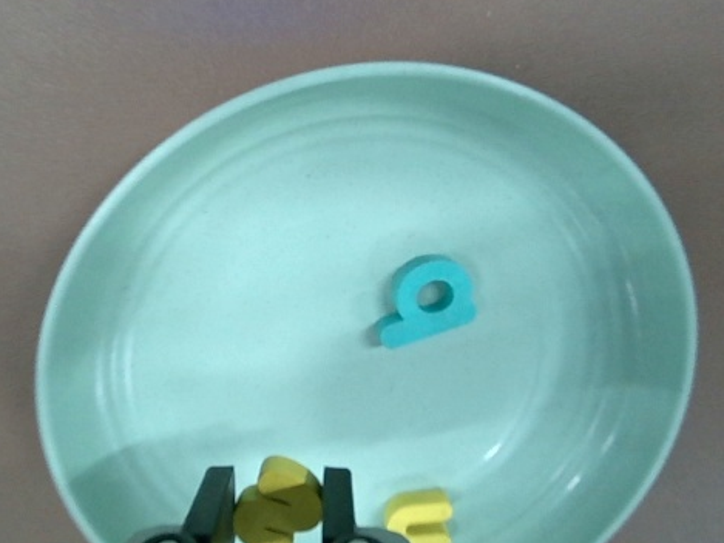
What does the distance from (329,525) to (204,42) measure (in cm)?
12.9

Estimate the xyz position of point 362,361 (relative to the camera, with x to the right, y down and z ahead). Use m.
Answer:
(0.000, 0.030, 0.199)

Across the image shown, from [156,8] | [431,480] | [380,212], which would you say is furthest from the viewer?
[431,480]

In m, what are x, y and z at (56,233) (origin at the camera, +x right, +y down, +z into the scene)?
(-0.091, -0.011, 0.172)

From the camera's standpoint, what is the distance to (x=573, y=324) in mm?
204

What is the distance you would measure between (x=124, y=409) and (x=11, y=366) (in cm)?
3.9

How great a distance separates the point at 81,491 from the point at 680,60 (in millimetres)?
224

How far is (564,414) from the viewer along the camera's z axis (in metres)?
0.213

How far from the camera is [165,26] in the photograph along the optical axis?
16.0 centimetres

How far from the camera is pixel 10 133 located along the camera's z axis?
161 millimetres

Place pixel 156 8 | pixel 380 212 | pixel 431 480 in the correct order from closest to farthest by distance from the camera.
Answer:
pixel 156 8 < pixel 380 212 < pixel 431 480

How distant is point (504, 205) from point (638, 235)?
0.039 meters

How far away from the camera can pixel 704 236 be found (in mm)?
209

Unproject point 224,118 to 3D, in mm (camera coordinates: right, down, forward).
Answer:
(-34, -38, 145)

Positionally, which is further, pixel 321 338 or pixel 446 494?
pixel 446 494

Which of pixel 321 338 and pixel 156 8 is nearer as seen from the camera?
pixel 156 8

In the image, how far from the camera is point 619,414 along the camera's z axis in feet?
0.675

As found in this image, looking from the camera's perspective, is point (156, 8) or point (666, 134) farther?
point (666, 134)

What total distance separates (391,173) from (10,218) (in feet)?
0.371

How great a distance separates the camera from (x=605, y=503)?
8.22 inches

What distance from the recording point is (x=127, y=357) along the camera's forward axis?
179 millimetres

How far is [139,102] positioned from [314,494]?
116 millimetres

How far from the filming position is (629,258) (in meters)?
0.187
